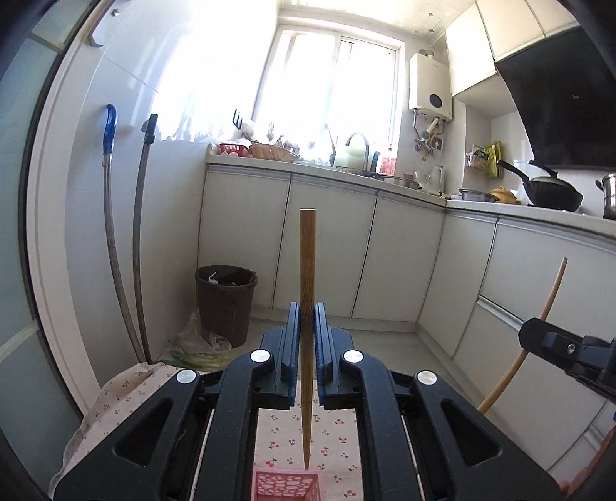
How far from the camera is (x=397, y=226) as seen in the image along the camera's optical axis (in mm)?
1086

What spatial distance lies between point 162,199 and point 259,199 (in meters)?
0.451

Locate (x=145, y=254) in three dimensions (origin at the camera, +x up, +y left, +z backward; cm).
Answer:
(-0.8, 50.5, -61.3)

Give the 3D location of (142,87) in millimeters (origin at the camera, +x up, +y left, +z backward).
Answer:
(416, 421, -379)

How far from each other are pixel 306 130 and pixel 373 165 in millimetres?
554

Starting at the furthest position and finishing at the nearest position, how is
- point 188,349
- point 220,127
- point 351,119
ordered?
point 351,119 > point 220,127 > point 188,349

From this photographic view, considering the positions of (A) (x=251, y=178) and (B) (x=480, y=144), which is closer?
(A) (x=251, y=178)

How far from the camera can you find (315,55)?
1456mm

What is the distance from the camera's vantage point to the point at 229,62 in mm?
835

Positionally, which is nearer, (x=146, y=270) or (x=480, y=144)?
(x=146, y=270)

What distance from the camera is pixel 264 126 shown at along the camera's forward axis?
1.566 metres

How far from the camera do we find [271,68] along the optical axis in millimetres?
1448

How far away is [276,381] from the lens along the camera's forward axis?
0.072 m

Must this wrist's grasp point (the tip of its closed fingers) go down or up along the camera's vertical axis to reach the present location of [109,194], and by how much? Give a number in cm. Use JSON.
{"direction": "up", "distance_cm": 14.9}

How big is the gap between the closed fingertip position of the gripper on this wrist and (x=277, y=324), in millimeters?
1086

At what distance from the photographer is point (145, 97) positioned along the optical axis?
0.412 meters

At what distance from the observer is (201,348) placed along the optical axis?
0.788 metres

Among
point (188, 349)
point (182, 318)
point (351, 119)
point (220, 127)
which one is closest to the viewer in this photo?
point (188, 349)

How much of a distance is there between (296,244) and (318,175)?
328 millimetres

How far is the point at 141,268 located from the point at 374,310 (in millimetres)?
1068

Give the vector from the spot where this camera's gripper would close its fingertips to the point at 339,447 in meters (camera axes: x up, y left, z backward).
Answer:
(-0.283, -0.052, -0.156)

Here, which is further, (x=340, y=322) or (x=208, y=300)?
(x=340, y=322)

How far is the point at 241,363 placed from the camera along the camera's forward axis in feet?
0.244

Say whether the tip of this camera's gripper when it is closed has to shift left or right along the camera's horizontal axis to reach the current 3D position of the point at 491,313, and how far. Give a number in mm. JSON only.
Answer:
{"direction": "right", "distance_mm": 690}

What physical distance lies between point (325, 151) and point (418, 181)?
66.8cm

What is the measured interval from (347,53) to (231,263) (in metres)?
1.868

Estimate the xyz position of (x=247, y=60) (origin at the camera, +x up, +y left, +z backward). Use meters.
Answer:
(1.147, 0.362, -1.050)
